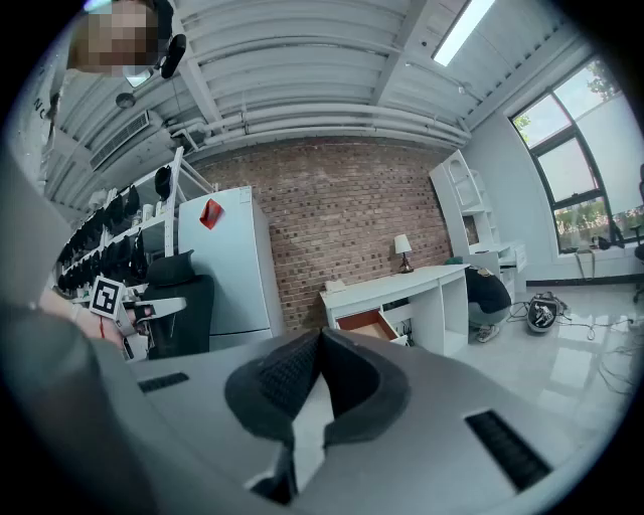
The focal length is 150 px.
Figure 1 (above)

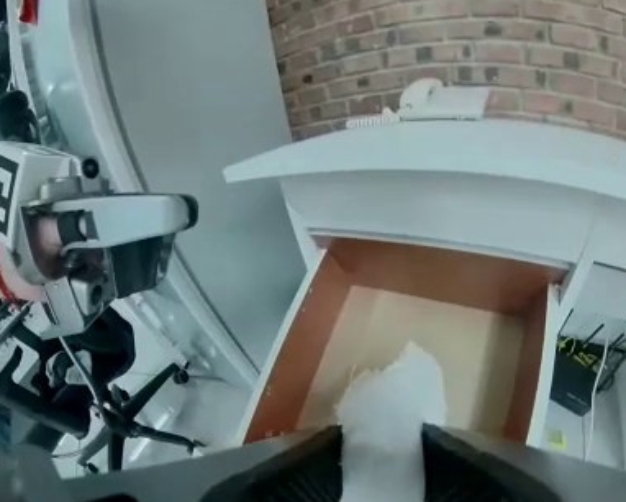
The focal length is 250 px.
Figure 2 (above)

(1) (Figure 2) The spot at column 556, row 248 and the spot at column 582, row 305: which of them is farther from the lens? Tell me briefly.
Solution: Probably the spot at column 582, row 305.
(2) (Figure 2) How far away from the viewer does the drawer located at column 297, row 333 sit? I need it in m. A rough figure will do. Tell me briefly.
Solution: Roughly 0.3 metres.
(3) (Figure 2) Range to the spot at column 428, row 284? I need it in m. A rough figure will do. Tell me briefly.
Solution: 0.3 metres, roughly.
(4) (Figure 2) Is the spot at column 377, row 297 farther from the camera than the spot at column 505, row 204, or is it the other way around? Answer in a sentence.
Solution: The spot at column 377, row 297 is the farther one.
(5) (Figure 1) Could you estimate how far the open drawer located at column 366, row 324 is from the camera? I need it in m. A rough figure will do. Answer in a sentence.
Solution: It's roughly 0.9 metres from the lens.
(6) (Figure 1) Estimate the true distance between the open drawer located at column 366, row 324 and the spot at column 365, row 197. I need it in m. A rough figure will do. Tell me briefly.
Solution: ~1.3 metres
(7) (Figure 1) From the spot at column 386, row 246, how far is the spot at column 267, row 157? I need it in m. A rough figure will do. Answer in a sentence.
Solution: My estimate is 1.6 metres.
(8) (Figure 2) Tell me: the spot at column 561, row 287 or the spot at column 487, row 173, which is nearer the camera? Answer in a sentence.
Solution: The spot at column 487, row 173 is closer.
